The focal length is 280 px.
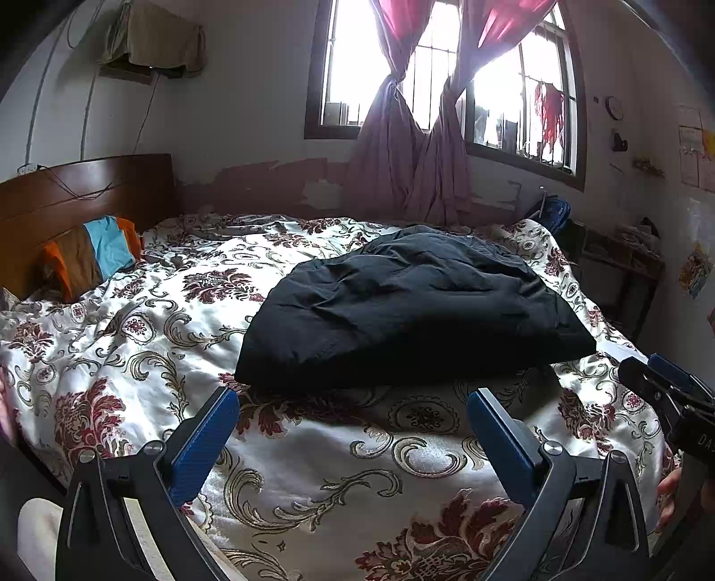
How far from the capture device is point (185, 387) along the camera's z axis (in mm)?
315

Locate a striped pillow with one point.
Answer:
(98, 255)

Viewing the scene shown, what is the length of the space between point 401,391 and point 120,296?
77.2 centimetres

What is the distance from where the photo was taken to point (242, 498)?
8.10 inches

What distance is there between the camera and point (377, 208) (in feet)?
4.451

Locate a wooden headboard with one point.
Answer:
(85, 188)

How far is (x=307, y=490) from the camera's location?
225 millimetres

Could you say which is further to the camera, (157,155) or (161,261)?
(157,155)

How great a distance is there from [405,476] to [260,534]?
5.99 inches

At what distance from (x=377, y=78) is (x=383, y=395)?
5.299 ft

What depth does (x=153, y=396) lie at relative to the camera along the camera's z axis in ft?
0.939

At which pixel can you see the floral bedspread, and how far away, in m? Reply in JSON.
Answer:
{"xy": [313, 456], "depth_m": 0.244}

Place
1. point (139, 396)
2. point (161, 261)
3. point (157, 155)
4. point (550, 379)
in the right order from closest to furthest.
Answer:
point (139, 396) < point (550, 379) < point (161, 261) < point (157, 155)

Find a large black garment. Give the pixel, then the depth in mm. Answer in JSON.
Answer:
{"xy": [411, 309], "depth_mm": 310}

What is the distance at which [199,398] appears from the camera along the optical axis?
12.03 inches

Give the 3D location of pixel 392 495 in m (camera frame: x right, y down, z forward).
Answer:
(0.036, 0.173, 0.213)

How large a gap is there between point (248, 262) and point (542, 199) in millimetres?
1486

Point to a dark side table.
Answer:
[626,264]

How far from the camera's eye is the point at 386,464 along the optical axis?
0.752 ft

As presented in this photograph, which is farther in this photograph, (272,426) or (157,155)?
(157,155)

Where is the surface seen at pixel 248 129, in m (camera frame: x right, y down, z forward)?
(-0.592, -1.019, 1.221)

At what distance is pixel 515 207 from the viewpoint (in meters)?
1.316
